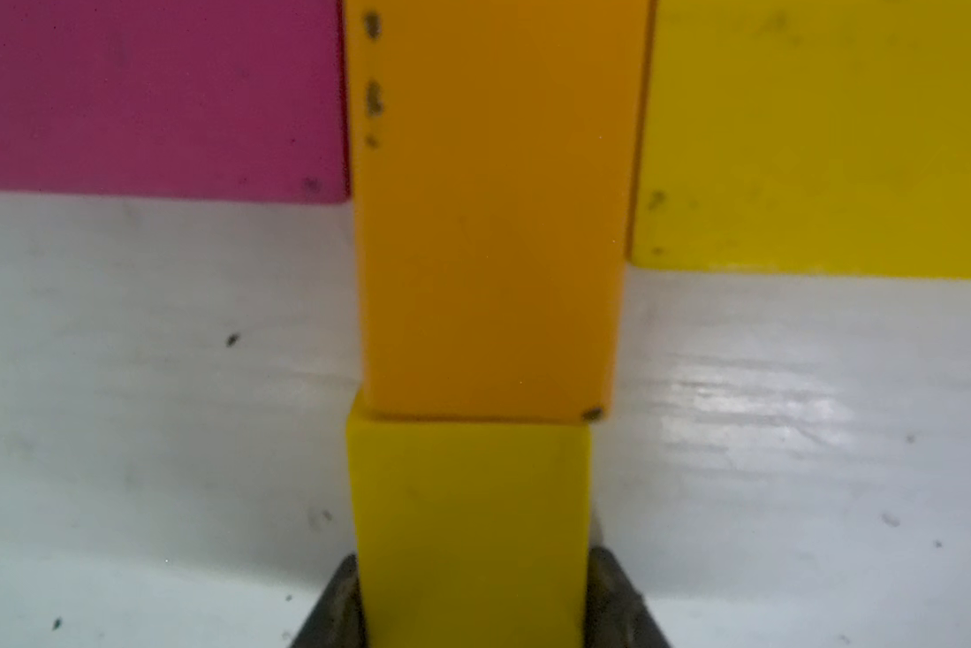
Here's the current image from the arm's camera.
> Need the vertical delta between the gripper's pointing axis and the short yellow block at column 474, row 550 in tool coordinates. Measure in millimetres.
20 millimeters up
> Shift needed to aim at the long orange block at column 496, row 89, excluding any forward motion in millimetres?
2 millimeters to the right / 74 millimeters up
> How much do the fingers need to go left or right to get in line with the pink block at column 44, row 39 in millimetres?
43 millimeters to the left
> How far laterally do the gripper fingers have to travel to be aligned with the short yellow block at column 474, row 550 in millimetres?
1 millimeter to the left
